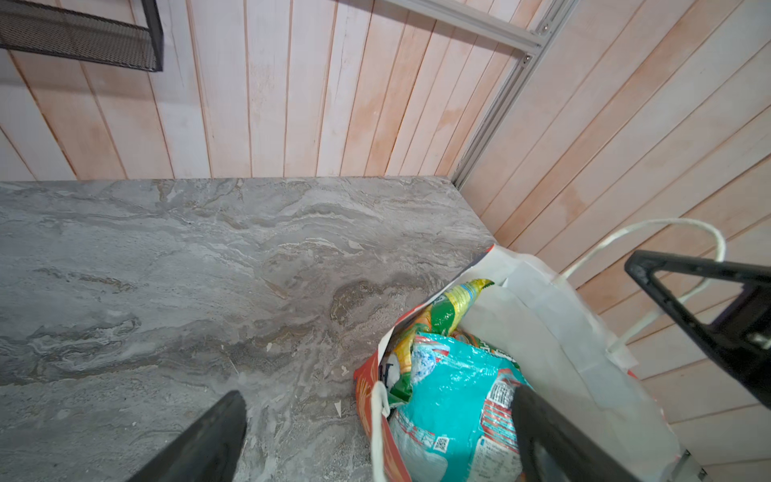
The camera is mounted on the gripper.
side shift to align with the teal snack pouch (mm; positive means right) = +66
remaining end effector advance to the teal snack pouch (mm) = 76
